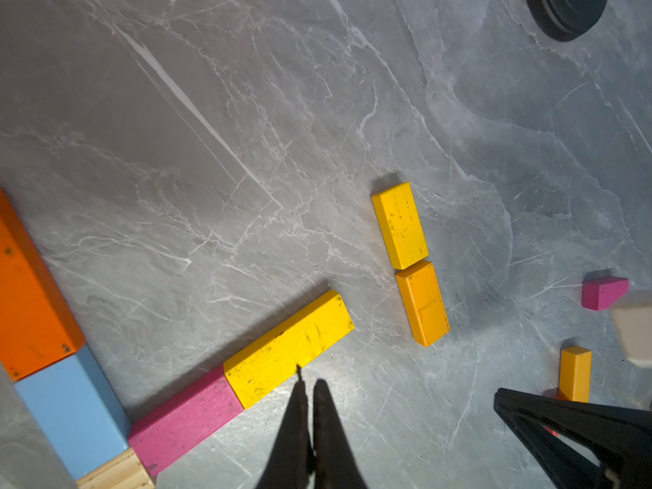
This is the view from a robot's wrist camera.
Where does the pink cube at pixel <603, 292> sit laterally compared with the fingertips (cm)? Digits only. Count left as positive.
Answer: -33.6
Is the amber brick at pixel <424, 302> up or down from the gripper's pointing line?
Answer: down
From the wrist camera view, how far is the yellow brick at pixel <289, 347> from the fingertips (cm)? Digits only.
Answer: 9.7
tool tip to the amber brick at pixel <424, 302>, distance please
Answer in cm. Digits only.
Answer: 16.0
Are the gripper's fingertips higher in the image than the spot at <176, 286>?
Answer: no
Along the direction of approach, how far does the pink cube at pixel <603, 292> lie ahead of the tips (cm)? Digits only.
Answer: 19.4
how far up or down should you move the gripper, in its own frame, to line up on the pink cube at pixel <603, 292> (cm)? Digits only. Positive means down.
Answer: 10.4
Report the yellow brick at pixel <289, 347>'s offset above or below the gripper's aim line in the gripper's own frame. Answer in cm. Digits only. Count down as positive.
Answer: 5.9
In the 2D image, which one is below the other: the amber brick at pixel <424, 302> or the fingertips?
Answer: the fingertips
